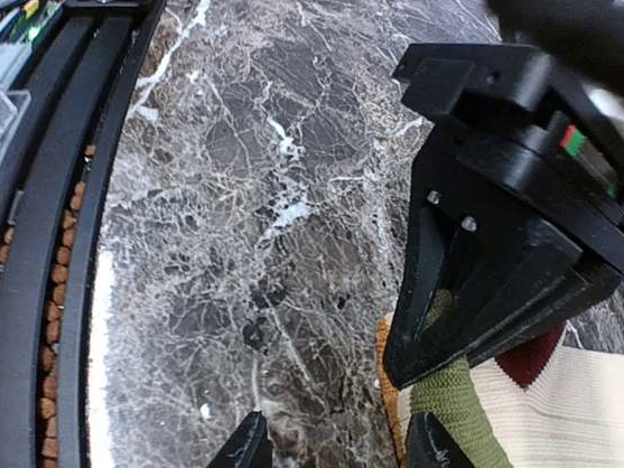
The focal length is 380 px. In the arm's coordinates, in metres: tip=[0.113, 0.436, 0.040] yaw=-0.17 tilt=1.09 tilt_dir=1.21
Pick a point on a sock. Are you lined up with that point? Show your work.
Sock: at (548, 414)
Going straight down, the gripper lands at: (309, 439)
Gap right in the image ≈ 0.111 m
Gap up in the image ≈ 0.005 m
Image right, in the arm's axes = (cos(yaw), sin(yaw)) = (cos(-0.17), sin(-0.17)) = (0.986, -0.169)
Image up, in the arm's axes = (-sin(yaw), cos(yaw)) = (0.169, 0.986)
Move = gap right * image right + gap up * image up = 0.111 * (0.986, -0.169) + 0.005 * (0.169, 0.986) = (0.110, -0.014) m
New position = tip + move = (0.113, 0.436) + (0.110, -0.014) = (0.223, 0.422) m
Distance to move = sqrt(0.110^2 + (-0.014)^2) = 0.111 m
Lined up (within 0.02 m)? 0.111 >= 0.02, so no
